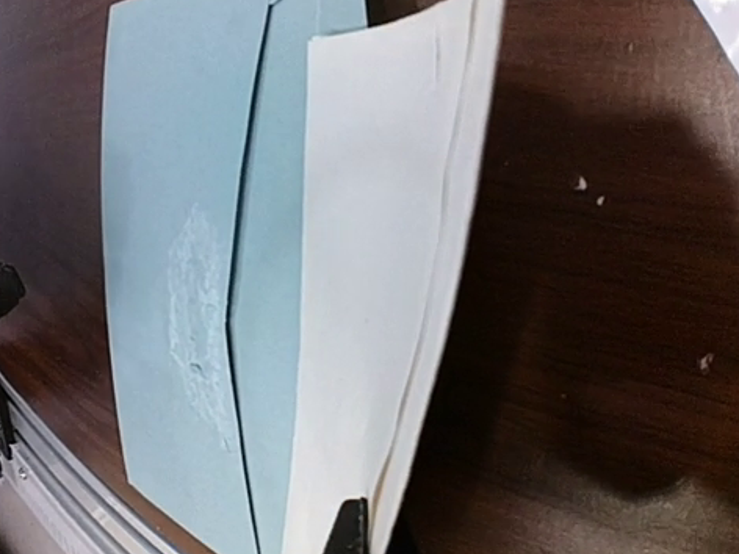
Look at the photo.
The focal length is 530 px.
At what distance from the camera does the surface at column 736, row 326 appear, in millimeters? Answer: About 85 millimeters.
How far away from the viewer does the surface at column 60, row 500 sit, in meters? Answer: About 0.307 meters.
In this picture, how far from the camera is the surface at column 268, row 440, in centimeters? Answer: About 16.2 centimeters.
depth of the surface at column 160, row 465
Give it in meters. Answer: About 0.208 meters.
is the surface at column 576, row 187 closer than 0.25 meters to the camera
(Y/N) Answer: Y.
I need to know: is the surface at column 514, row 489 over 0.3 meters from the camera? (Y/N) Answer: N.
